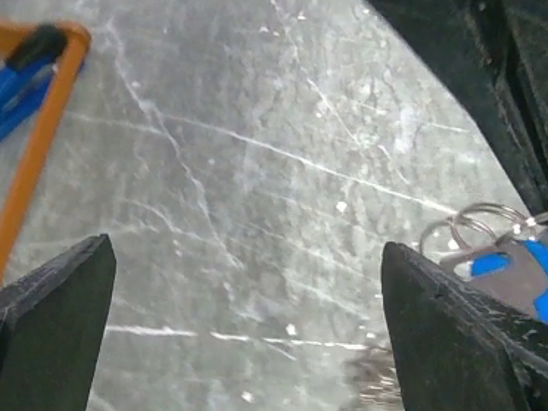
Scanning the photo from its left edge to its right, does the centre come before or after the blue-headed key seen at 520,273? before
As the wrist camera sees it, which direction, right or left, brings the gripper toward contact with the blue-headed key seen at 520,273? right
